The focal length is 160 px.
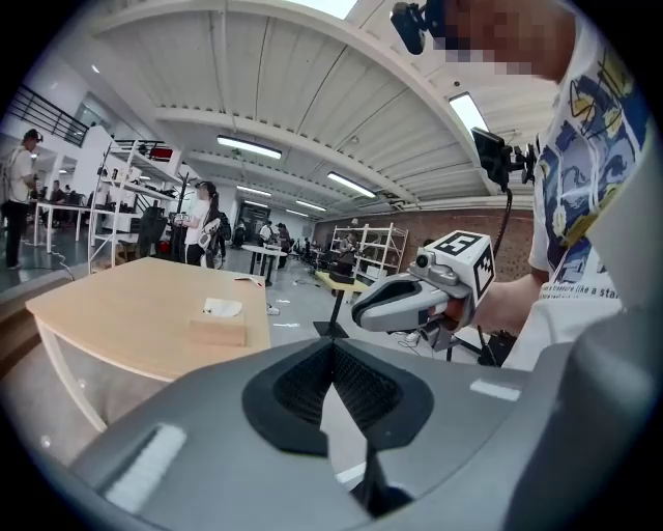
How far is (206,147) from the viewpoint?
260.1 centimetres

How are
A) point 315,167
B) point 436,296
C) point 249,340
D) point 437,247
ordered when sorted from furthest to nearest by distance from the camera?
point 315,167 → point 249,340 → point 437,247 → point 436,296

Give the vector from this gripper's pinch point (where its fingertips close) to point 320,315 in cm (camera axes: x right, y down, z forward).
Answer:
(-17.6, 78.5, 231.3)

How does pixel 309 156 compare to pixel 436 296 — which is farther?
pixel 309 156

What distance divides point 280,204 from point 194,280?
15.997 feet

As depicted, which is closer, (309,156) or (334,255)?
(309,156)

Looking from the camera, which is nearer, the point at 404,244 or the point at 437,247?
the point at 437,247

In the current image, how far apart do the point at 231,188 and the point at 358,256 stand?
494.6cm

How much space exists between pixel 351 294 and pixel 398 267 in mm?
1398

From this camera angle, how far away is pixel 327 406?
103.7 centimetres

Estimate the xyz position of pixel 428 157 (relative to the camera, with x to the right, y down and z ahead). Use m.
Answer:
(1.538, -1.685, 1.960)

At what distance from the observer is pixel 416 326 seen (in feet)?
0.497

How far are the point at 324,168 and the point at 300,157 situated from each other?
61.9cm

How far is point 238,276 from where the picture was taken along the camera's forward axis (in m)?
1.025

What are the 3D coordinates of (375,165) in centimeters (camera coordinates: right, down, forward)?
(86.3, -191.0, 269.7)

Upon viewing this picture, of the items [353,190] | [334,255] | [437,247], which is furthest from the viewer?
[334,255]

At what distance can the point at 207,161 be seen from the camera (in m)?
2.940

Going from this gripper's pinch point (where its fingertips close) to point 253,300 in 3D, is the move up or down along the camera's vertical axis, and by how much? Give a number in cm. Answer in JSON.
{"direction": "down", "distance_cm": 13.8}

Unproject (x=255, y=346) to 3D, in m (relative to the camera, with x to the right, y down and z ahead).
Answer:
(-0.239, 0.263, 0.431)

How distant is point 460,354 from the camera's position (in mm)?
1833

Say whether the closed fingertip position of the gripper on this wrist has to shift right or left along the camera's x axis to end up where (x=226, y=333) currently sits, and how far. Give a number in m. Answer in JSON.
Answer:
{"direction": "left", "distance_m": 0.318}

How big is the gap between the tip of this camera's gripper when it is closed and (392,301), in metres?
0.078

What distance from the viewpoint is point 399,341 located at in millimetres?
2058

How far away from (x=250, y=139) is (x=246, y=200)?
2.800m

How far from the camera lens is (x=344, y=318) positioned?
249.9 cm

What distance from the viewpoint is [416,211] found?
3479 mm

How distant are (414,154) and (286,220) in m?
4.371
